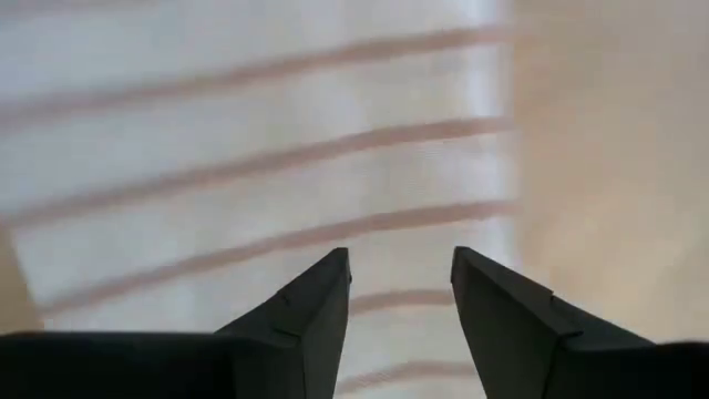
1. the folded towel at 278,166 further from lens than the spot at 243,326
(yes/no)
Yes.
